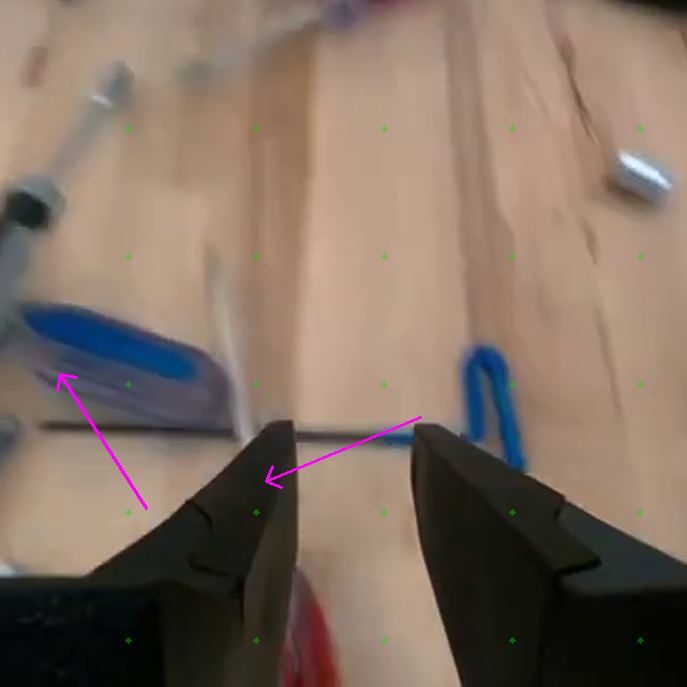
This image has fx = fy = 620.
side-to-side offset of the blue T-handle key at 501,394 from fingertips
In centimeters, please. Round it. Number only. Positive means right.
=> 7
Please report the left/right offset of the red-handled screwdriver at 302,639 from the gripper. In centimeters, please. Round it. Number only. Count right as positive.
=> -1
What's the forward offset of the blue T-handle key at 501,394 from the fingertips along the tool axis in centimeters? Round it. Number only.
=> 12
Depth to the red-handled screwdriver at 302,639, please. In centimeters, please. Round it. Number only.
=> 19
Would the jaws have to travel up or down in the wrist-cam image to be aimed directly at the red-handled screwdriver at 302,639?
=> down
